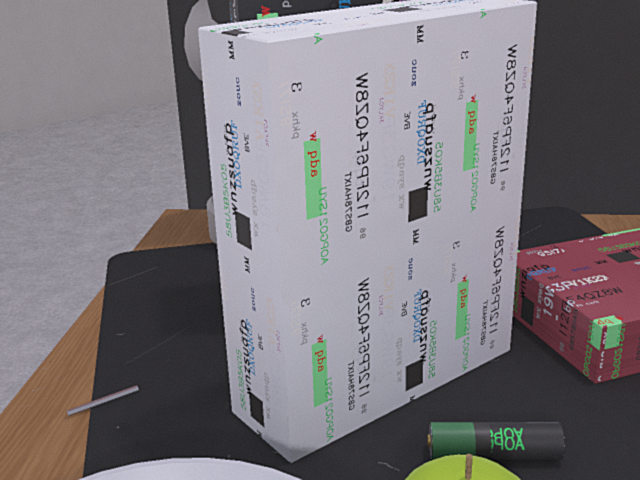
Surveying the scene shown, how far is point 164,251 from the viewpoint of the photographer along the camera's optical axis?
25.38 inches

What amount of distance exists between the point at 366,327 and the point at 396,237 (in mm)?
49

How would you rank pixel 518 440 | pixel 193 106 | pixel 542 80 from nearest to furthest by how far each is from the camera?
pixel 518 440 → pixel 542 80 → pixel 193 106

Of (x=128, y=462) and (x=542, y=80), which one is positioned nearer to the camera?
(x=128, y=462)

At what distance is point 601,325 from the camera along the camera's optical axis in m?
0.437

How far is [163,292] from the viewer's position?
22.66 inches

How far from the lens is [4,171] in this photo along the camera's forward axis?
9.725ft

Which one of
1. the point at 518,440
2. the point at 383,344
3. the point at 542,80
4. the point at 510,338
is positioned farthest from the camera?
the point at 542,80

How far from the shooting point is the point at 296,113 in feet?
1.084

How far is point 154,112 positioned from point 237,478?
357.9cm

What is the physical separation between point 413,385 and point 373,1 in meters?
0.220

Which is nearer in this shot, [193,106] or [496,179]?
[496,179]

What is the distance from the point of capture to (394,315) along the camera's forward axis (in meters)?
0.409

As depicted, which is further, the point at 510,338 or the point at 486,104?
the point at 510,338

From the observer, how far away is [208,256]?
0.633 metres

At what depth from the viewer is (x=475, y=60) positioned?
388mm

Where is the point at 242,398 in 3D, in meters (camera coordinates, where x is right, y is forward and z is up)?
(-0.042, 0.420, -0.086)

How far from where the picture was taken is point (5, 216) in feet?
8.275

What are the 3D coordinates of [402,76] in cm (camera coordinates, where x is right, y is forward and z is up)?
(3.8, 36.1, 7.6)

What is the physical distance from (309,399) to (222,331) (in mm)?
146

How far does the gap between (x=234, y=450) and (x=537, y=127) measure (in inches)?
19.99

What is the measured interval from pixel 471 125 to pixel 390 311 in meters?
0.105

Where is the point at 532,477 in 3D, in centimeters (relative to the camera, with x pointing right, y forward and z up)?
(10.4, 38.0, -11.6)
